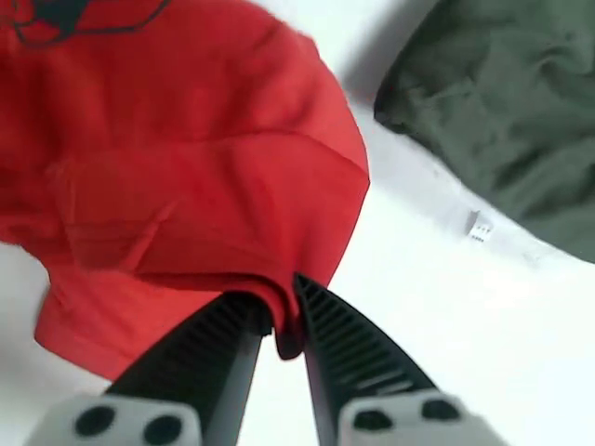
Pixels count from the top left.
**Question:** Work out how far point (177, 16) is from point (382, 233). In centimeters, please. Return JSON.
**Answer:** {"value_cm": 16.7}

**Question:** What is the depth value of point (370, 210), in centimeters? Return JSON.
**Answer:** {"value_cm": 26.0}

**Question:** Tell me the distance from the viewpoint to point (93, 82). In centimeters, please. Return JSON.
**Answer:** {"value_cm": 20.8}

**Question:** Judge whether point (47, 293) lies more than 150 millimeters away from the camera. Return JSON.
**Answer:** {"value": true}

